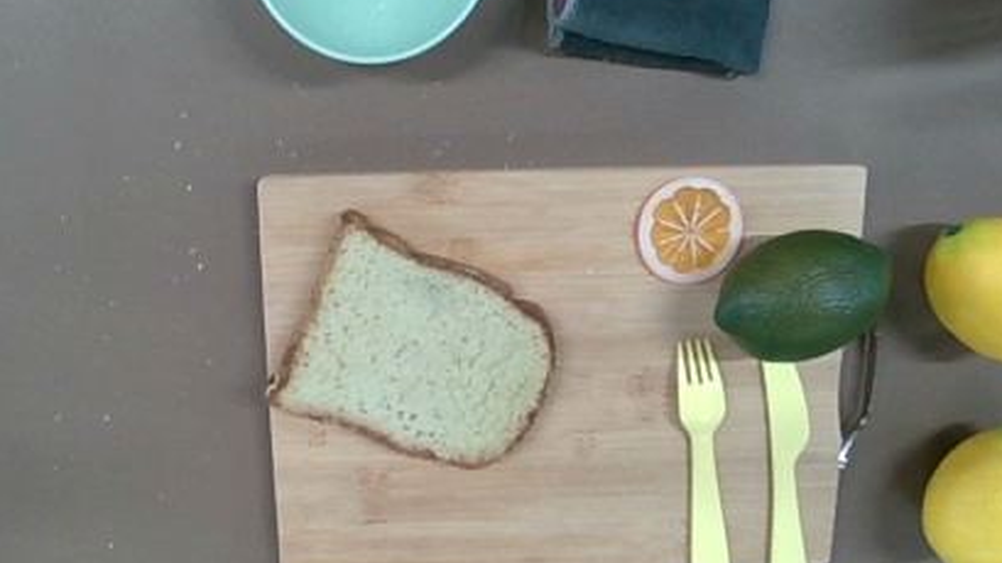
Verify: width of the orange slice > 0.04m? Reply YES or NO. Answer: YES
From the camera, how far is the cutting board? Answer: 0.559m
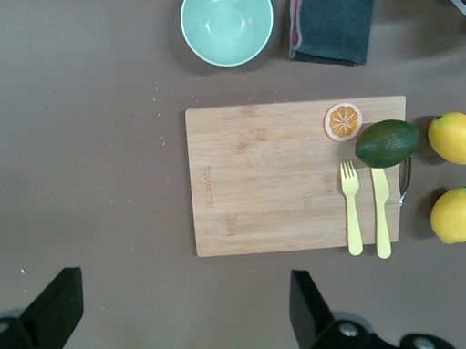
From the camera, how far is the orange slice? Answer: 0.525m
